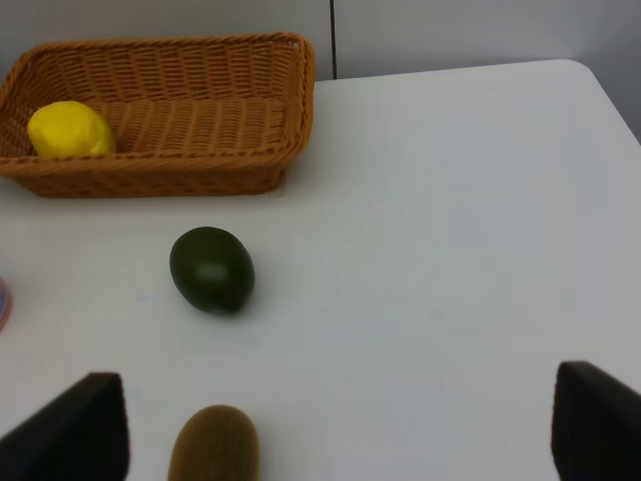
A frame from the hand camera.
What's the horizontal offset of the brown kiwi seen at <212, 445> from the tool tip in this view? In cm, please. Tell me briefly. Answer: Best guess: 6.5cm to the left.
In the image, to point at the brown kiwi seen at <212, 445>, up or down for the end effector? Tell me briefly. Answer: In the picture, down.
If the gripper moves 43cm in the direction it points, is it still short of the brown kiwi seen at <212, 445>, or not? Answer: no
